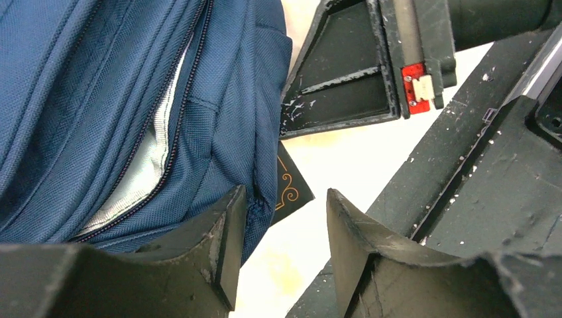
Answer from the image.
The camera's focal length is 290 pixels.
Relative to the end effector, the zipper located at (173, 132) falls on the left.
The Euclidean distance from the gripper fingertips to the dark tag located at (291, 189) is 3 cm.
The along-axis distance from the fingertips to the zipper located at (173, 132) works out to 2 cm.
